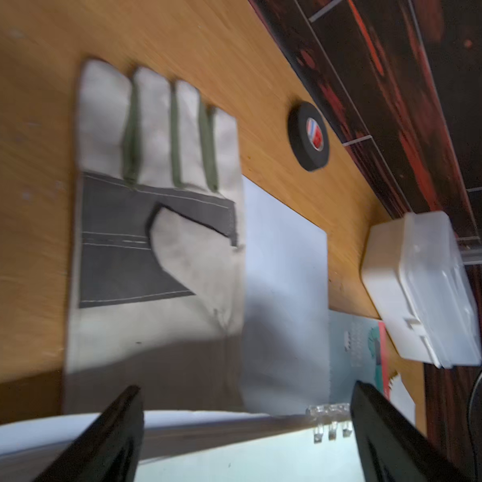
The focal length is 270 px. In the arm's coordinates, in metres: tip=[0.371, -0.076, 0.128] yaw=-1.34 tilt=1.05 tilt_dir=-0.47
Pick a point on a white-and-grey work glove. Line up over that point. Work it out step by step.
White-and-grey work glove: at (158, 233)
Going straight down, the gripper lands at: (108, 362)
Offset right in the picture ≈ 0.025 m
Offset up in the picture ≈ 0.083 m
Picture right, in the arm's axes = (cos(yaw), sin(yaw)) = (cos(-1.34), sin(-1.34)) = (0.229, -0.973)
Picture up, in the arm's axes = (-sin(yaw), cos(yaw)) = (0.973, 0.229)
Move = offset right × picture right + offset up × picture up = 0.025 × (0.229, -0.973) + 0.083 × (0.973, 0.229) = (0.086, -0.005) m
Goal = tip + move = (0.371, -0.076) + (0.086, -0.005) = (0.457, -0.081) m
Length of the move = √(0.086² + (-0.005)²) = 0.086 m
Lined up before the move (within 0.02 m)? 0.086 ≥ 0.02, so no
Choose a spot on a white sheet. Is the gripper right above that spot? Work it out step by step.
White sheet: at (282, 291)
Going straight down, the gripper lands at: (108, 362)
Offset right in the picture ≈ 0.184 m
Offset up in the picture ≈ 0.051 m
Picture right, in the arm's axes = (cos(yaw), sin(yaw)) = (cos(-1.34), sin(-1.34)) = (0.229, -0.973)
Picture up, in the arm's axes = (-sin(yaw), cos(yaw)) = (0.973, 0.229)
Move = offset right × picture right + offset up × picture up = 0.184 × (0.229, -0.973) + 0.051 × (0.973, 0.229) = (0.092, -0.167) m
Goal = tip + move = (0.371, -0.076) + (0.092, -0.167) = (0.463, -0.243) m
Length of the move = √(0.092² + (-0.167)²) = 0.191 m
Lined up (within 0.02 m)? 0.191 ≥ 0.02, so no
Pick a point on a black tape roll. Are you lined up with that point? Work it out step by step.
Black tape roll: at (308, 135)
Going straight down, the gripper lands at: (108, 362)
Offset right in the picture ≈ 0.223 m
Offset up in the picture ≈ 0.252 m
Picture right, in the arm's axes = (cos(yaw), sin(yaw)) = (cos(-1.34), sin(-1.34)) = (0.229, -0.973)
Picture up, in the arm's axes = (-sin(yaw), cos(yaw)) = (0.973, 0.229)
Move = offset right × picture right + offset up × picture up = 0.223 × (0.229, -0.973) + 0.252 × (0.973, 0.229) = (0.296, -0.159) m
Goal = tip + move = (0.371, -0.076) + (0.296, -0.159) = (0.667, -0.235) m
Length of the move = √(0.296² + (-0.159)²) = 0.336 m
Lined up (within 0.02 m)? 0.336 ≥ 0.02, so no
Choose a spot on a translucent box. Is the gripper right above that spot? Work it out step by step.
Translucent box: at (420, 288)
Going straight down, the gripper lands at: (108, 362)
Offset right in the picture ≈ 0.425 m
Offset up in the picture ≈ 0.067 m
Picture right, in the arm's axes = (cos(yaw), sin(yaw)) = (cos(-1.34), sin(-1.34)) = (0.229, -0.973)
Picture up, in the arm's axes = (-sin(yaw), cos(yaw)) = (0.973, 0.229)
Move = offset right × picture right + offset up × picture up = 0.425 × (0.229, -0.973) + 0.067 × (0.973, 0.229) = (0.163, -0.398) m
Goal = tip + move = (0.371, -0.076) + (0.163, -0.398) = (0.534, -0.474) m
Length of the move = √(0.163² + (-0.398)²) = 0.430 m
Lined up (within 0.02 m)? 0.430 ≥ 0.02, so no
